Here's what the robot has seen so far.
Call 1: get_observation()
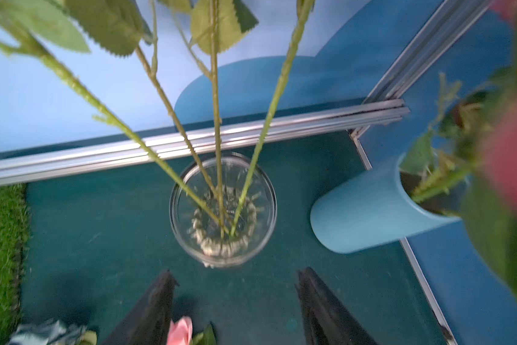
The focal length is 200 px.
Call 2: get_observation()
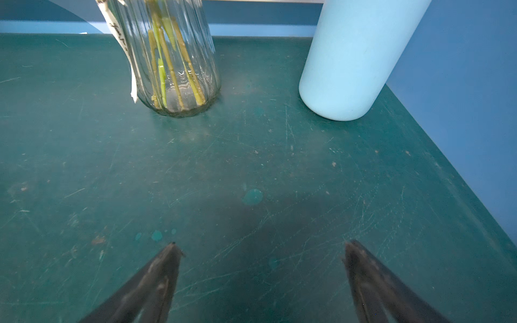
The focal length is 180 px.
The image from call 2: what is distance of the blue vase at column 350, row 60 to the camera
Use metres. Maybe 0.191 meters.
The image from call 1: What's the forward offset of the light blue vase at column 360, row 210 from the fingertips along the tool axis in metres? 0.154 meters forward.
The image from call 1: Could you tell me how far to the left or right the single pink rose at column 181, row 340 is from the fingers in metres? Maybe 0.079 meters left.
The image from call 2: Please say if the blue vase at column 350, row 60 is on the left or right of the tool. That's right.
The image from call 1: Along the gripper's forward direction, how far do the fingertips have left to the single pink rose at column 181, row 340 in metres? Something like 0.099 meters.
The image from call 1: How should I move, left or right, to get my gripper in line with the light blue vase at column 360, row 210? Looks like right.
